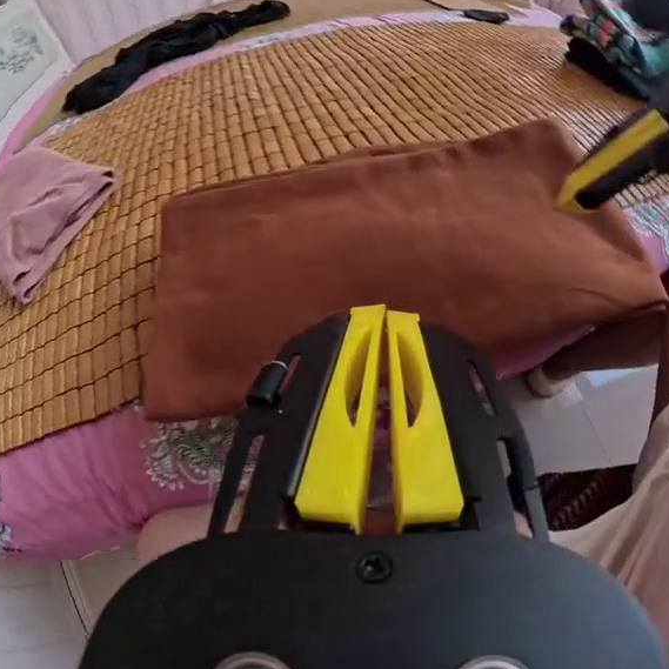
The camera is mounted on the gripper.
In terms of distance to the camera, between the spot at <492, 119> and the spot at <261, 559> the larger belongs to the spot at <492, 119>.
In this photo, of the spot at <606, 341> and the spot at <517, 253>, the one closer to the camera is the spot at <517, 253>.
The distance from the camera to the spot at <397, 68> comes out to 60 cm.
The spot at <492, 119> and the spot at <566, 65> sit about 55 cm from each other.
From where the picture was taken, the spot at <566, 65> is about 60 cm away.
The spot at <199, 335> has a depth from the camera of 28 cm.
